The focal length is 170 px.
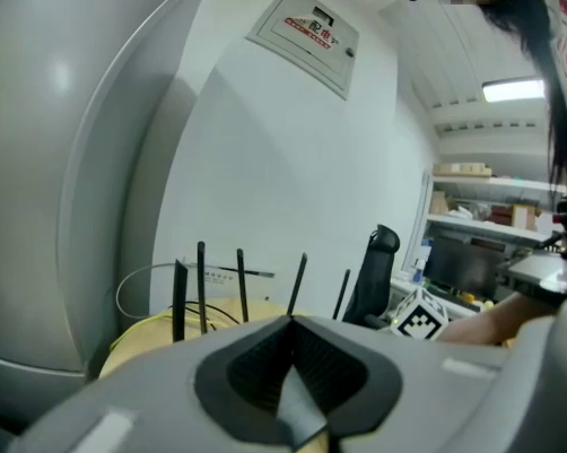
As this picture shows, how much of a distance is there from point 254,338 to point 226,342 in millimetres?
14

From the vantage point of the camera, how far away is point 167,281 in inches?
17.32

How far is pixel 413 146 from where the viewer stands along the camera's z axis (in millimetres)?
1355

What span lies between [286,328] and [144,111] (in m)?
0.611

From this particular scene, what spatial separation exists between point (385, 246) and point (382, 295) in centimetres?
34.3

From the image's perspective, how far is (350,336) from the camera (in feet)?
0.241

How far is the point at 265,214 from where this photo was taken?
547 millimetres

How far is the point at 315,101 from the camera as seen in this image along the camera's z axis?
1.823ft

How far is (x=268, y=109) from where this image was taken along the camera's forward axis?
0.488 metres

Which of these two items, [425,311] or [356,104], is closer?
[425,311]

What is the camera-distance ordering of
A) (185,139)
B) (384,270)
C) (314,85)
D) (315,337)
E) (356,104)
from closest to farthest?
(315,337) → (185,139) → (314,85) → (356,104) → (384,270)

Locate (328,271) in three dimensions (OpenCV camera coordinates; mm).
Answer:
(196, 198, 717)

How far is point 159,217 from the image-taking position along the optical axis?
1.348 ft

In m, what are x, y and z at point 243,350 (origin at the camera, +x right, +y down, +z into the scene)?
(-0.017, 0.054, 0.063)

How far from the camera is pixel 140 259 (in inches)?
21.10

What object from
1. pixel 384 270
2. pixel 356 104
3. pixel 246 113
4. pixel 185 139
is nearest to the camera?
pixel 185 139

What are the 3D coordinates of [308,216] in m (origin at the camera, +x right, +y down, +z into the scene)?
(0.094, -0.038, 0.623)

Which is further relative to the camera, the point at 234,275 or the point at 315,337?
the point at 234,275

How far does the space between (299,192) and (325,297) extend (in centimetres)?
49.7

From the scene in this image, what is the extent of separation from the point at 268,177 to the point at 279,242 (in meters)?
0.220

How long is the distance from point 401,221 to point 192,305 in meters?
1.677

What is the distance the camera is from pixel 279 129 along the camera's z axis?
518 mm

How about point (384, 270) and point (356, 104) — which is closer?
point (356, 104)
